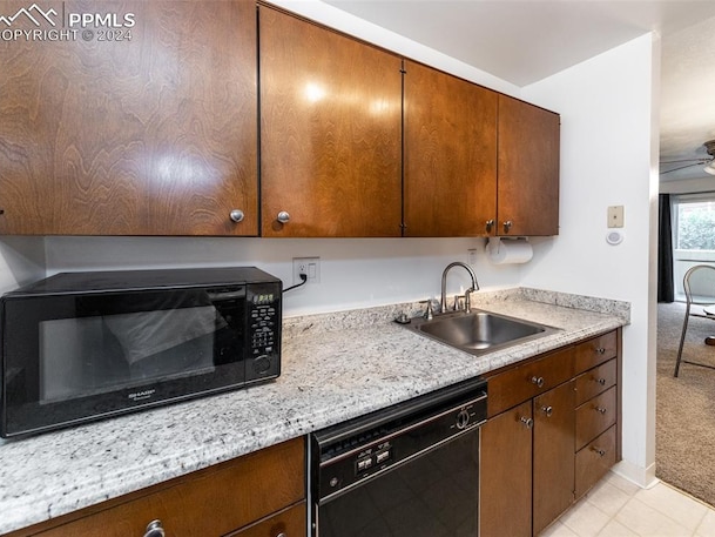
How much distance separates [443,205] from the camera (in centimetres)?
140

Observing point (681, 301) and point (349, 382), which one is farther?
point (681, 301)

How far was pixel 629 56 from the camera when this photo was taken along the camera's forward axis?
166 centimetres

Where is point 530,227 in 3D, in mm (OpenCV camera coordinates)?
(959, -227, 1780)

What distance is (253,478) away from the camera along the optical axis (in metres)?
0.73

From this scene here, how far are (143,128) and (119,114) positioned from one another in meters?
0.06

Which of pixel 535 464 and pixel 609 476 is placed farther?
pixel 609 476

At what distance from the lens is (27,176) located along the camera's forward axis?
76cm

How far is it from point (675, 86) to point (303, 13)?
2.61 m

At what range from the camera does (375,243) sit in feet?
5.37

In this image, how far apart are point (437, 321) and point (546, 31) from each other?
1536mm

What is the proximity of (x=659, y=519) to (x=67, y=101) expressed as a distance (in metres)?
2.69

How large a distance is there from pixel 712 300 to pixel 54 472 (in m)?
8.72

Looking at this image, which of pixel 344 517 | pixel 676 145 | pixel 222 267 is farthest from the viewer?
pixel 676 145

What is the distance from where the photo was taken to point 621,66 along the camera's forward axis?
5.55 ft

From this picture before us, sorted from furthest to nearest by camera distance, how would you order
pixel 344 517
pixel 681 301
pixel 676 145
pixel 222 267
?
pixel 681 301
pixel 676 145
pixel 222 267
pixel 344 517

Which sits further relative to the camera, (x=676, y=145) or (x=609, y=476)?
(x=676, y=145)

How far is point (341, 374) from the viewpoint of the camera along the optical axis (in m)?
1.02

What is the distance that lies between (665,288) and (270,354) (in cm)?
799

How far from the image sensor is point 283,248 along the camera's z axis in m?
1.39

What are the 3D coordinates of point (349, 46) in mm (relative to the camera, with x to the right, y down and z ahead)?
(-28, -792, 1160)

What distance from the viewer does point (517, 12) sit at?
4.77ft

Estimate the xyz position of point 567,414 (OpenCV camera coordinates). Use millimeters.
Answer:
(928, 643, 1411)
